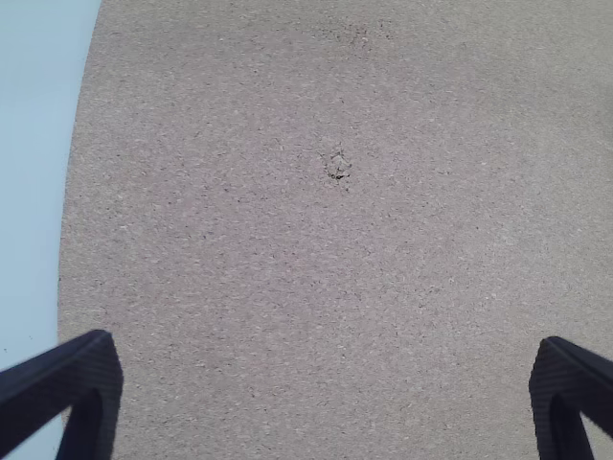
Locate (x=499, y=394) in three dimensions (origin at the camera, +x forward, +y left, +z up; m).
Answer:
(0.233, -0.081, -0.074)

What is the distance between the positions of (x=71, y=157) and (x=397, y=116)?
152 mm

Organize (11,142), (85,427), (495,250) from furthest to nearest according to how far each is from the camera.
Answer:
(495,250) > (11,142) > (85,427)

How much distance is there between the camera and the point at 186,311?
0.205 meters

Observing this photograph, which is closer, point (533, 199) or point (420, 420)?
point (420, 420)

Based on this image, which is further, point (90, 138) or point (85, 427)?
point (90, 138)

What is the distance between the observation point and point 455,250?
238 millimetres

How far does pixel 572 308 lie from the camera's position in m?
0.250

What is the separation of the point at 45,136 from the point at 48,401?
0.175m

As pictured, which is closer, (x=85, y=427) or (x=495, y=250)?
(x=85, y=427)

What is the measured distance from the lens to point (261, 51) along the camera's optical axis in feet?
0.759

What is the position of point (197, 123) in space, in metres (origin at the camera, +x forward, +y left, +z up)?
(0.219, 0.057, 0.050)

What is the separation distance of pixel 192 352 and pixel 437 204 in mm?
127

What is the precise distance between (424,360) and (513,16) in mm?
206

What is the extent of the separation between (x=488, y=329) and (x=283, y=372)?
0.319 ft

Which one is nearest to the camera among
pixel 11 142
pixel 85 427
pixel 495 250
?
pixel 85 427

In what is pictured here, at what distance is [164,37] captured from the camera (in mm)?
221

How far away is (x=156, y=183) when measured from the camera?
0.211 metres

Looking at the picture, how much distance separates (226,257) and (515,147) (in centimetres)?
15.5

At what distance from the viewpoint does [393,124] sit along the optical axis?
9.48 inches

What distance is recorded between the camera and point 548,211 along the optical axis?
0.837 feet

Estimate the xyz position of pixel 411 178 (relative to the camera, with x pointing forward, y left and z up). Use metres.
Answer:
(0.239, -0.037, 0.028)

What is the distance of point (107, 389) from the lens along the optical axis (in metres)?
0.090
